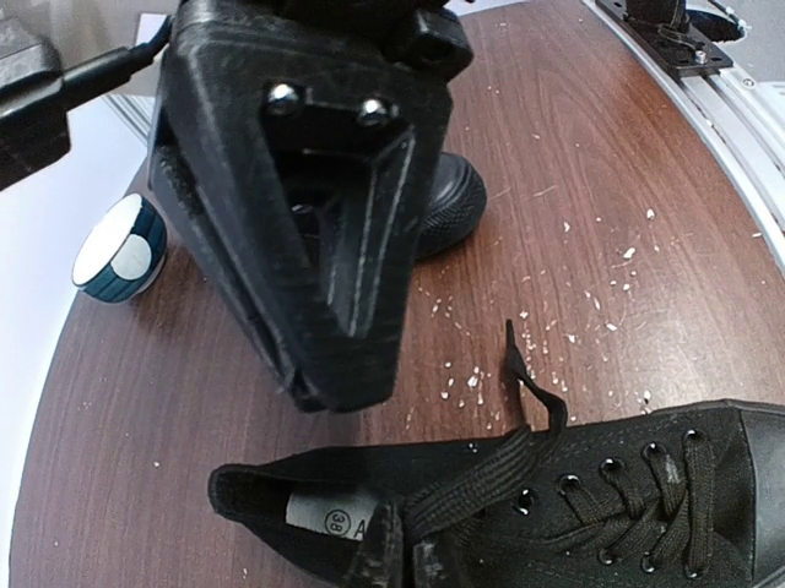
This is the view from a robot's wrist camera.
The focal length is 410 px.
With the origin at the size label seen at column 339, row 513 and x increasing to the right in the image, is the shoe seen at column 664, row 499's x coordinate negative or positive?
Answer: positive
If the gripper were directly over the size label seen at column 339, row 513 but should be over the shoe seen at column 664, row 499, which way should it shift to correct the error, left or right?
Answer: right
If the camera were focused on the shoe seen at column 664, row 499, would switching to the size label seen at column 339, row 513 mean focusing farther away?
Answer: yes
